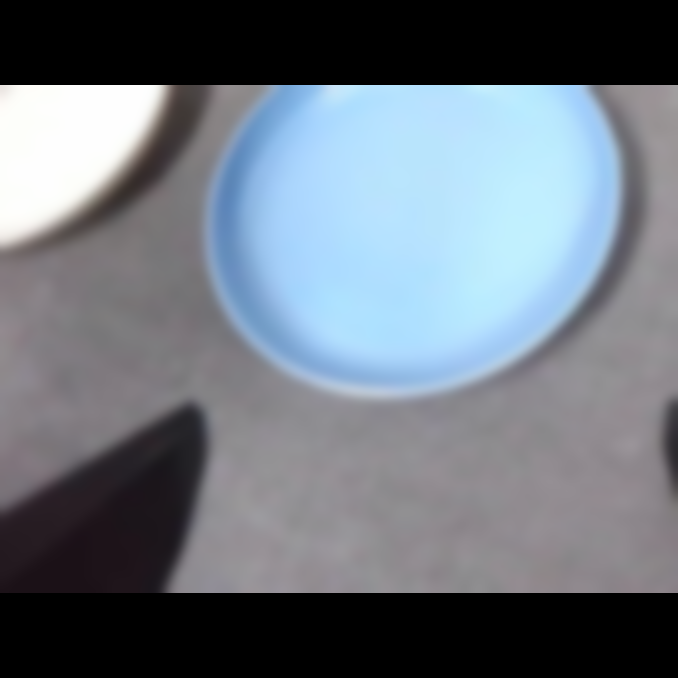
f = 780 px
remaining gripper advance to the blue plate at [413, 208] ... 26.3 cm.
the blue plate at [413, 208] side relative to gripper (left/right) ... Left.
